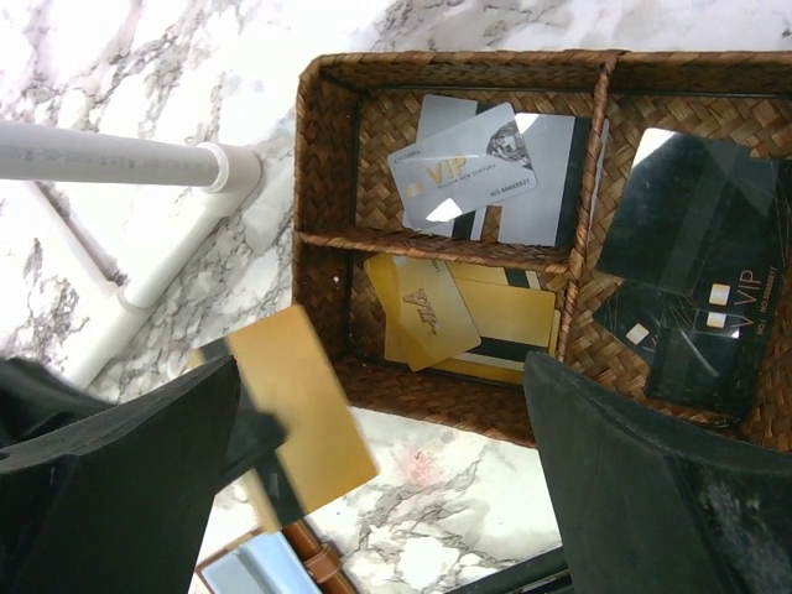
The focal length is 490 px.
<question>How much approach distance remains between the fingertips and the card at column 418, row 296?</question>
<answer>Roughly 14 centimeters ahead of the tips.</answer>
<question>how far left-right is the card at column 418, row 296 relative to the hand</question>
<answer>Close to 2 centimeters to the right.</answer>
